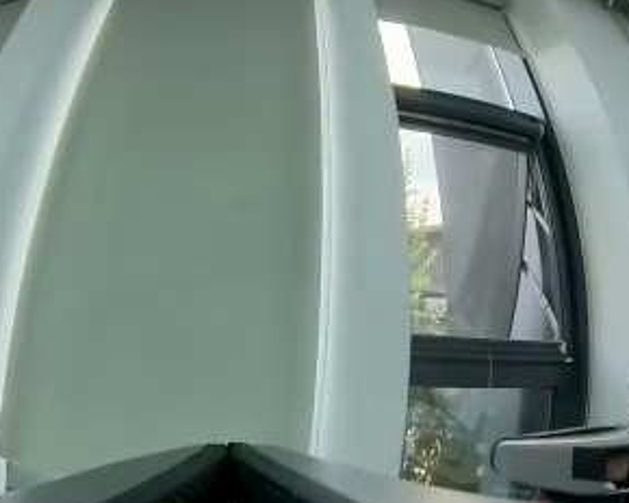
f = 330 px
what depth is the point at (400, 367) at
56.5 centimeters
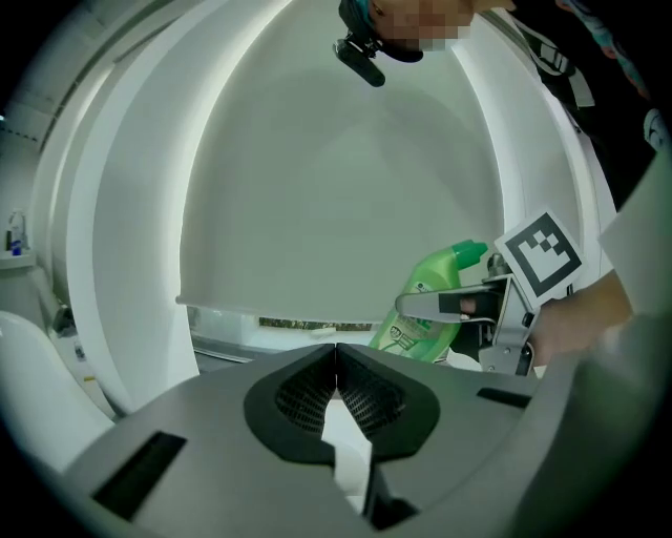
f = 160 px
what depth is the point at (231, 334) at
52.9 centimeters
